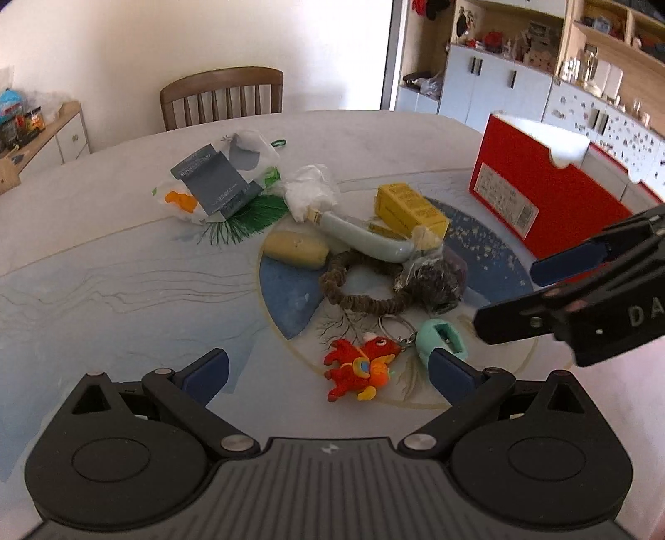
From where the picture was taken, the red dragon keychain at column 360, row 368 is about 16.6 centimeters away.
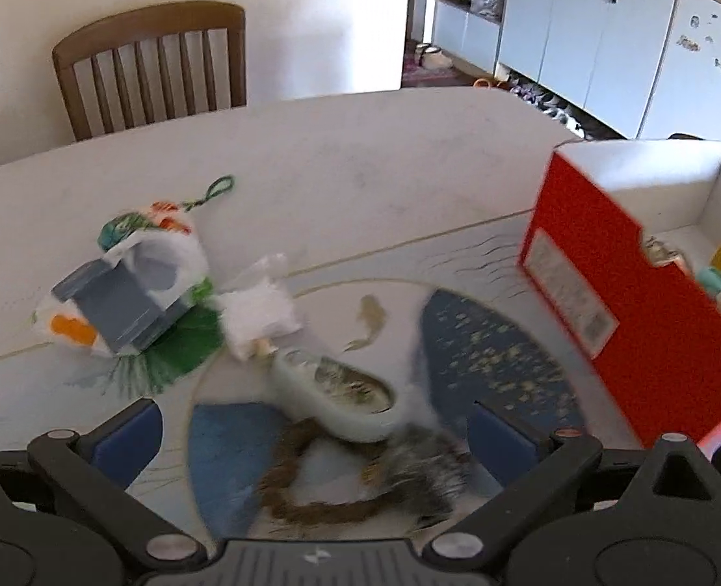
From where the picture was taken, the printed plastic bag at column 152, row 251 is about 26.2 centimeters away.
